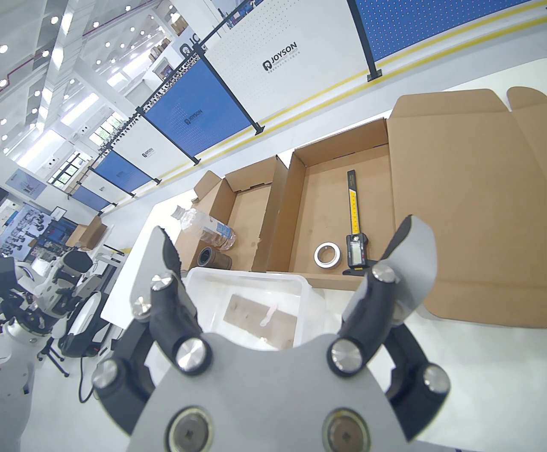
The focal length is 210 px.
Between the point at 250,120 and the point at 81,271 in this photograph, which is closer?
the point at 81,271

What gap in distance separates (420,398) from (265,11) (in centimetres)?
248.7

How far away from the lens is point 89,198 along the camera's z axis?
5338 mm

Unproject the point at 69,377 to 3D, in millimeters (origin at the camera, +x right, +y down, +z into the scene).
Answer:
(-2577, 2025, 2276)

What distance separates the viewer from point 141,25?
3254mm

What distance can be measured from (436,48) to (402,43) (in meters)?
0.280

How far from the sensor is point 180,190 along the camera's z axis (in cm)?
345.1

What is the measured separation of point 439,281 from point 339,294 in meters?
0.152

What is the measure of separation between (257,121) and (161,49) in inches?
93.93

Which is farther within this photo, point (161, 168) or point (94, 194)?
point (94, 194)

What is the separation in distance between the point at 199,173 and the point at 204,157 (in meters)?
0.396

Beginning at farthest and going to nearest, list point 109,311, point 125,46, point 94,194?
point 94,194 > point 125,46 > point 109,311

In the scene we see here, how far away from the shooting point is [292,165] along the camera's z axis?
0.498 metres

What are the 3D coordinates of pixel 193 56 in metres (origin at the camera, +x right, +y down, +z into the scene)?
(-0.886, -1.784, 2.187)

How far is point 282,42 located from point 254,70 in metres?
0.412

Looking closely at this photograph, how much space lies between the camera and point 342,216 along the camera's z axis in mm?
413

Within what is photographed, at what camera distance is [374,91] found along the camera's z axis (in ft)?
5.871

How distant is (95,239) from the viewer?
2206 millimetres

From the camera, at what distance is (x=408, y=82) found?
5.246 feet

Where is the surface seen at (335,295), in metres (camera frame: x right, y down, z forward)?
(0.107, 0.133, 0.346)

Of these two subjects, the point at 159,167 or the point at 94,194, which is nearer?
the point at 159,167

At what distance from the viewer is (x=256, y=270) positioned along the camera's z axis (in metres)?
0.407

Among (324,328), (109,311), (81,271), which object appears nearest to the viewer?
(324,328)
